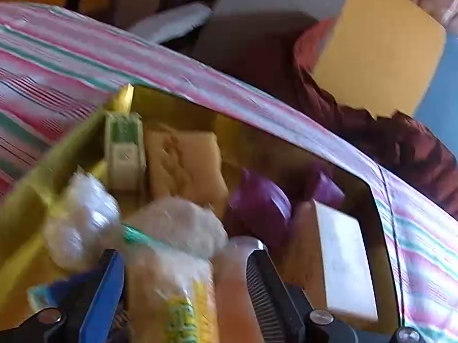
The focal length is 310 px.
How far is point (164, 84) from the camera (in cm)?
41.4
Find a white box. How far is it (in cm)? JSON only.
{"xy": [344, 266], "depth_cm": 18.7}
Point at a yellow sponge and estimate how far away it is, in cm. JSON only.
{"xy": [186, 164], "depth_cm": 24.6}
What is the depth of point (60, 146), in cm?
21.1
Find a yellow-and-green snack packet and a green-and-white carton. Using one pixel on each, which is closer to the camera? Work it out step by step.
Yellow-and-green snack packet: pixel (176, 332), depth ≈ 12.9 cm
Green-and-white carton: pixel (126, 149), depth ≈ 24.7 cm
Compare the depths: 12.9 < 24.7
Answer: yellow-and-green snack packet
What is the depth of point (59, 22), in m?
0.490
